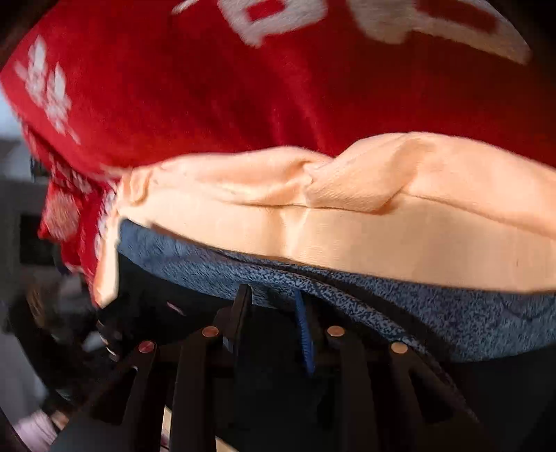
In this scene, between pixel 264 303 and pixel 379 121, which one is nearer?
pixel 379 121

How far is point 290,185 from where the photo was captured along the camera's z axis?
12.8 cm

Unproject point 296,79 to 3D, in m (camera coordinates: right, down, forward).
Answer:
(0.012, -0.083, 0.088)

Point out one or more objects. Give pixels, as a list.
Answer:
- black pants [503, 399]

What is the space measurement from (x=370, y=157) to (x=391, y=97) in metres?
0.035

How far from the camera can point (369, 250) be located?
104 mm

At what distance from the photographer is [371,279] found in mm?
98

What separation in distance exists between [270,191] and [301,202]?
2.2cm

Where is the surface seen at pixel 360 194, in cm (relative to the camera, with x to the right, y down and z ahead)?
(4.5, -2.3, 10.1)

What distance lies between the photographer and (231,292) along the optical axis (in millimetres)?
144

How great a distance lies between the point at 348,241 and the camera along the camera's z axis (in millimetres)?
110

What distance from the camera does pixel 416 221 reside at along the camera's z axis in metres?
0.092

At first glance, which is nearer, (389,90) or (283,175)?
(389,90)

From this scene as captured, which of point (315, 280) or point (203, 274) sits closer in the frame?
point (315, 280)

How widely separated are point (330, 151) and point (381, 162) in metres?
0.042

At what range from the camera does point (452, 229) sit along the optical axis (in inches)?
3.18

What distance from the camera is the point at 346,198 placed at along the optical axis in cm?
10.7

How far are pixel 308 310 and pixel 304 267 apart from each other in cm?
3.0
